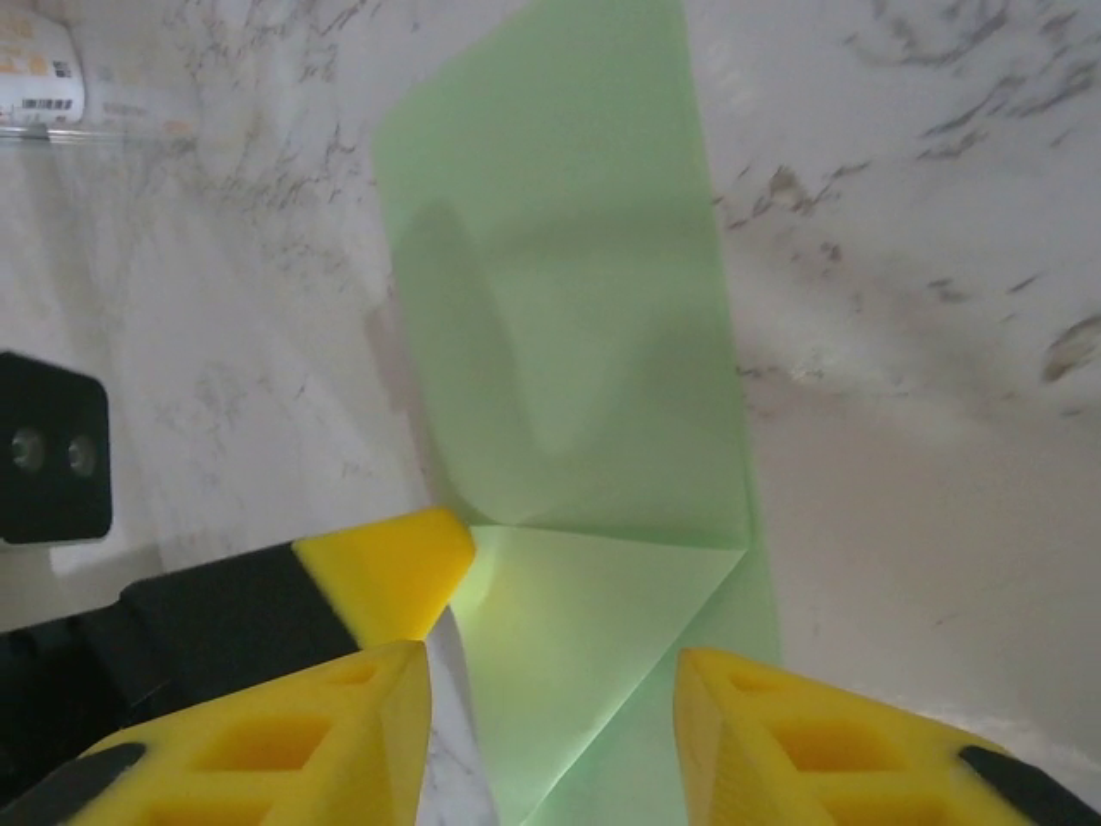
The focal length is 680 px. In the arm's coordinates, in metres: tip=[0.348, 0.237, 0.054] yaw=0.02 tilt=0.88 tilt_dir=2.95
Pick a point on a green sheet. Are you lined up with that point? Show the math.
Green sheet: pixel (541, 171)
Going straight down, the gripper lands at: (732, 584)
Error right in the image: about -0.049 m
Error up in the image: about 0.071 m
Image right, in the arm's axes = (cos(yaw), sin(yaw)) = (cos(0.02), sin(0.02)) = (1.000, 0.020)
Image up, in the arm's axes = (-sin(yaw), cos(yaw)) = (-0.020, 1.000)
Move = error right * image right + error up * image up = -0.049 * (1.000, 0.020) + 0.071 * (-0.020, 1.000) = (-0.050, 0.070) m
Target = tip + move = (0.348, 0.237) + (-0.050, 0.070) = (0.298, 0.307) m
Length of the move = sqrt((-0.050)^2 + 0.070^2) = 0.086 m
Lined up (within 0.02 m)? 0.086 >= 0.02, so no
